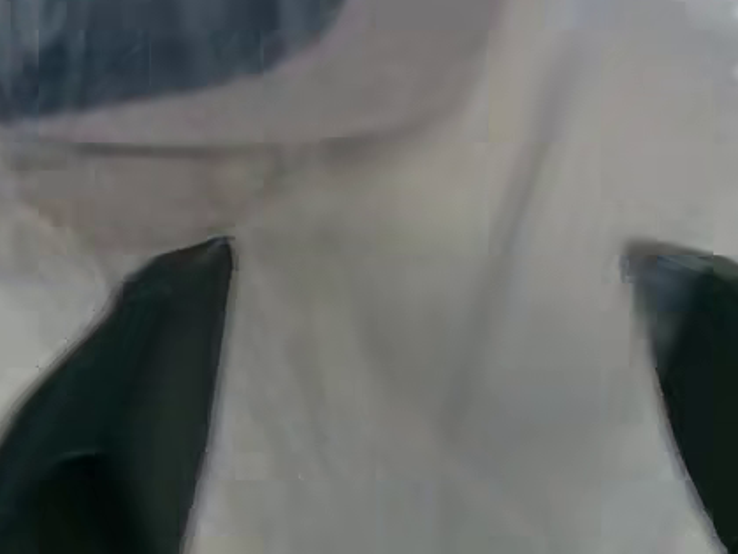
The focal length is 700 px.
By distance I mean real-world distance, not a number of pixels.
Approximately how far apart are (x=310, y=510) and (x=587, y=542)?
0.214 feet

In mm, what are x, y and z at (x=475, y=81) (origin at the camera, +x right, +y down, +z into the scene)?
(30, -56, 194)

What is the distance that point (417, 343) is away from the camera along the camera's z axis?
17.8 cm

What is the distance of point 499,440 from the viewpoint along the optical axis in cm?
16.3

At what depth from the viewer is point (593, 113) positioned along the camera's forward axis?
182 millimetres

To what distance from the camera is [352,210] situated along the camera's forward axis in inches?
7.61

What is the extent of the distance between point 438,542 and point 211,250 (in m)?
0.098

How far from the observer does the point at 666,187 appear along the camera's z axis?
0.556 ft

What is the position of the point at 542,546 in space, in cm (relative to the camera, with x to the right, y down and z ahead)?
(3.7, 5.8, 15.2)

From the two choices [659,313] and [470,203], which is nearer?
[659,313]

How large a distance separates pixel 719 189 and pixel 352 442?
0.109m

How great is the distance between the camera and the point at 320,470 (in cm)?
17.5

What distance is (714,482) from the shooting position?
0.081m

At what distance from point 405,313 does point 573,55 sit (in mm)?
86

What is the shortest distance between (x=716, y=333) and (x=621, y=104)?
0.380 ft

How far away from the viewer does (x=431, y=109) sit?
195mm

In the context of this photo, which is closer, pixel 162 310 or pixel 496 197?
pixel 162 310

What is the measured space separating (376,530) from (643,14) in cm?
15.2

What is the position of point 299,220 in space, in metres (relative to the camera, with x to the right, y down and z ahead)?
(-0.020, -0.016, 0.196)

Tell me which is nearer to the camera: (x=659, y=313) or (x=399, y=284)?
(x=659, y=313)

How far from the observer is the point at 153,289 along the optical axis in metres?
0.080
